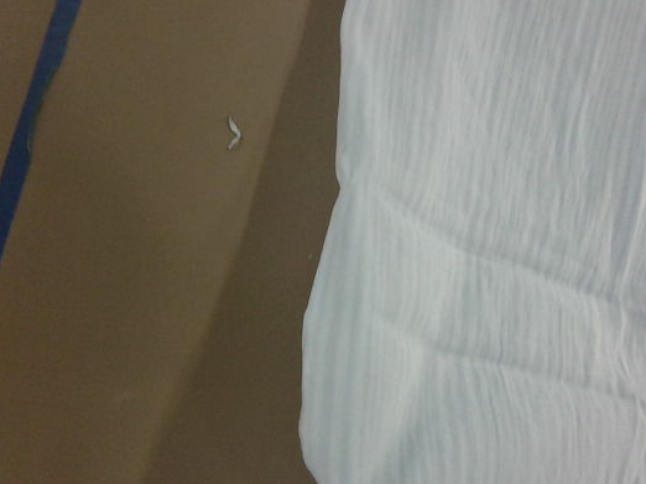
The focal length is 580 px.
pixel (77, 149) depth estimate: 23cm.
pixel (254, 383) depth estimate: 23cm.
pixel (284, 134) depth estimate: 24cm.
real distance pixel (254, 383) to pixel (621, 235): 17cm.
